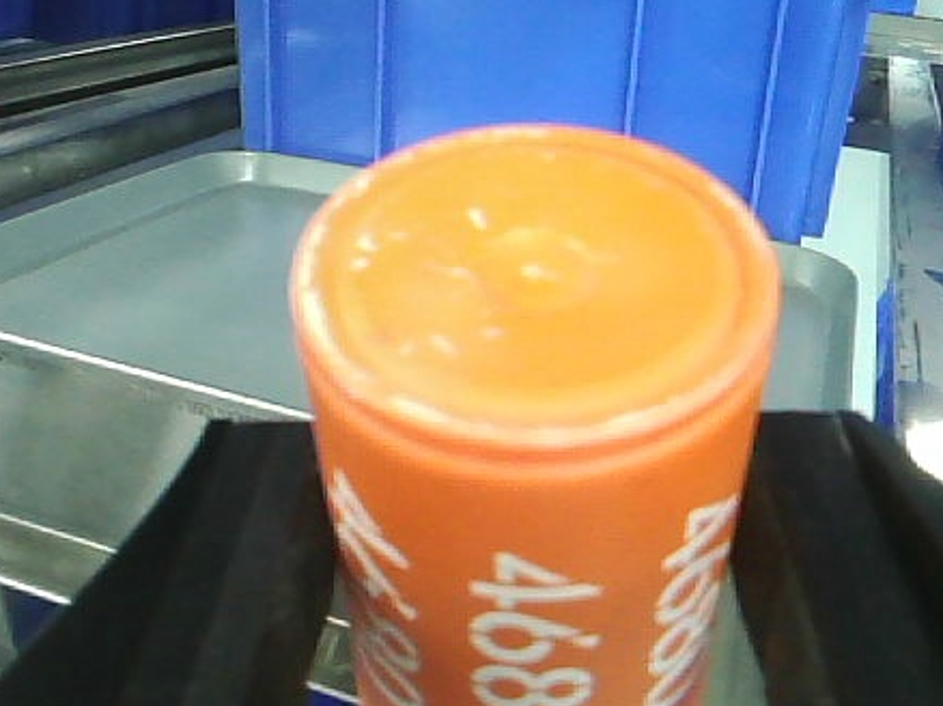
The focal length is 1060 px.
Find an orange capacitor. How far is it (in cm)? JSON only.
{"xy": [535, 298], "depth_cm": 9.1}
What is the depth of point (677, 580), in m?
0.09
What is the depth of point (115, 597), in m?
0.09
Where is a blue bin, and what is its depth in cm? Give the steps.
Pixel: (543, 39)
Edge pixels: (237, 17), (858, 79)
Size in pixels = √((858 − 237)² + (79 − 17)²) = 624 px
Actual size ≈ 32.7 cm
Distance from the camera = focal length × actual size / size in pixels = 1060 × 32.7 / 624 = 55.5 cm
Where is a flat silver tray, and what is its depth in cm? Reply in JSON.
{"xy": [110, 276], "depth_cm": 46.0}
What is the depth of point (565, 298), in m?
0.09
